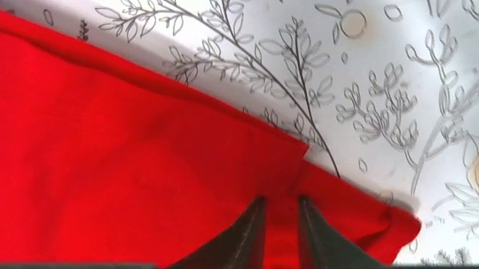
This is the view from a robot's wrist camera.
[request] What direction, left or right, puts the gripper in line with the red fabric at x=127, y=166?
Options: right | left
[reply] left
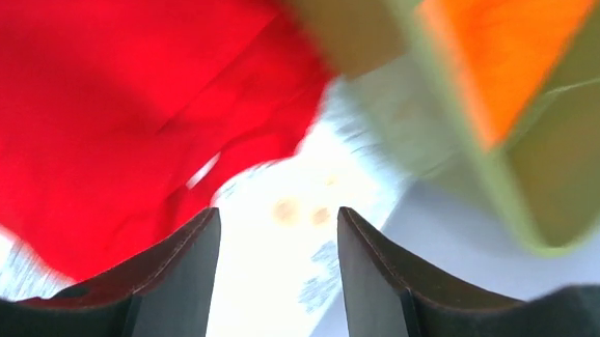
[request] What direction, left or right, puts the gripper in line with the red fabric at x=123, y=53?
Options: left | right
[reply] left
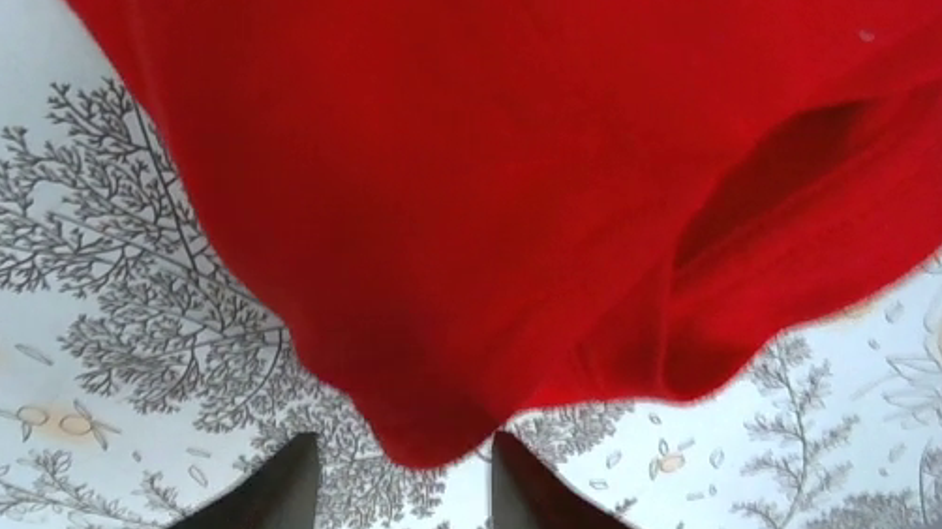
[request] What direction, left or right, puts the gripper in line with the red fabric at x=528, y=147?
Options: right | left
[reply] right
